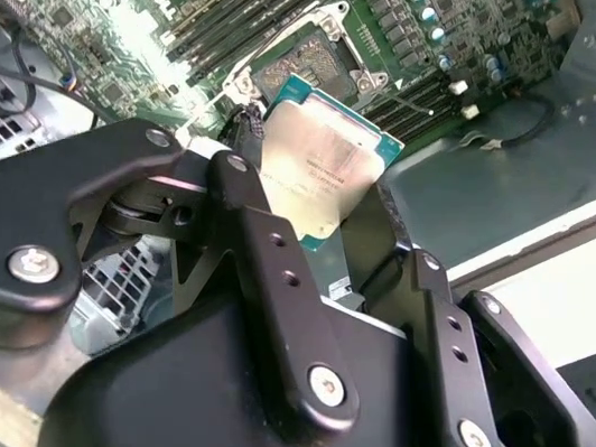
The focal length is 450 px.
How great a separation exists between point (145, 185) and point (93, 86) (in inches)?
10.36

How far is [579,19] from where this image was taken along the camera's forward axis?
0.267m

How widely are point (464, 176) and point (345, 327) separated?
0.227 metres

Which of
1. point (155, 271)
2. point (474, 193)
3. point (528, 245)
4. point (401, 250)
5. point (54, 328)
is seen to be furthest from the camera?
point (155, 271)

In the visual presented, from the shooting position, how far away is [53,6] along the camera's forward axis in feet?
0.944

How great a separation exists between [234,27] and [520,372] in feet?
0.880

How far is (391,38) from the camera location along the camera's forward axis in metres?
0.295

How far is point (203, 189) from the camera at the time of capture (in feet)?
0.352

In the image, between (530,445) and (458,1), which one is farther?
(458,1)

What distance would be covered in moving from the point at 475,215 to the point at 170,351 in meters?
0.220

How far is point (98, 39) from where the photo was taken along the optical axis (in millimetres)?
299

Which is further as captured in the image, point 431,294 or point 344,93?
point 344,93

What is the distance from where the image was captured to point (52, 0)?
286 millimetres

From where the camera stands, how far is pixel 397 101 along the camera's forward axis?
31.9 cm

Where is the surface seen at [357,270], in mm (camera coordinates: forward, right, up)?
(146, 19, -15)

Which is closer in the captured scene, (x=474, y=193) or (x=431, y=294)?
(x=431, y=294)

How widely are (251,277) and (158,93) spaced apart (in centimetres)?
27.8

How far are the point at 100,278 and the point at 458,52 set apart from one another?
311mm

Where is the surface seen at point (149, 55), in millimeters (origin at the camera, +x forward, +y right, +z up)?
(305, -105, 119)

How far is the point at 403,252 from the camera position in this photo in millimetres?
131

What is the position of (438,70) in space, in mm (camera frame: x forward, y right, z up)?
(311, 99, 108)

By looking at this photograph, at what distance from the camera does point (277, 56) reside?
304 millimetres

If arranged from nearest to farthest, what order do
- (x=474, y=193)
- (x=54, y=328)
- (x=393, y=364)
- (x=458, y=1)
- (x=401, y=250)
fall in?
(x=54, y=328)
(x=393, y=364)
(x=401, y=250)
(x=474, y=193)
(x=458, y=1)
